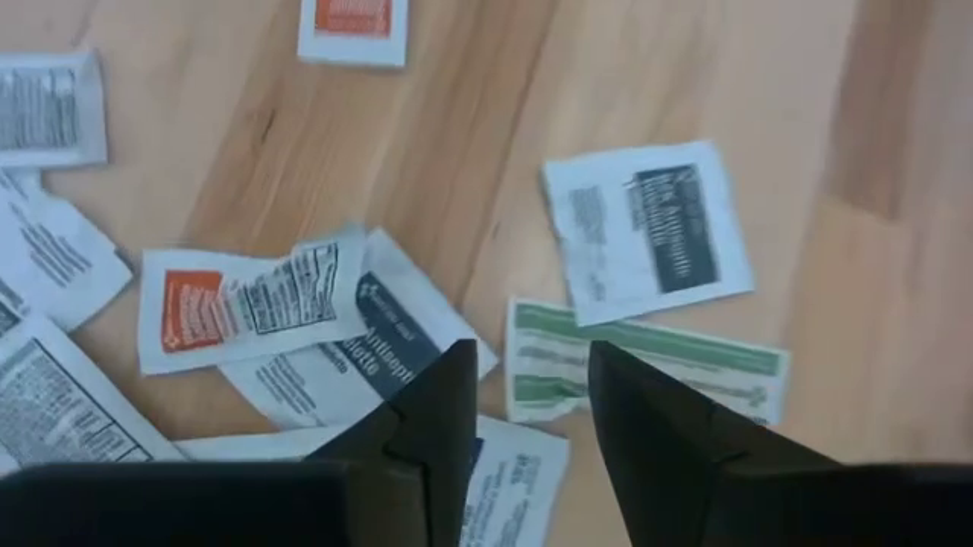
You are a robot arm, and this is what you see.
Tell me how wide the orange label @ (190, 331) is. Use centimetres.

1.2 cm

Before I go further, how long is the orange label @ (190, 331) in centimetres?

2.0 cm

depth check: the orange label @ (190, 331) vs the long pale-green-printed paper strip packet, which is farther
A. the orange label
B. the long pale-green-printed paper strip packet

B. the long pale-green-printed paper strip packet

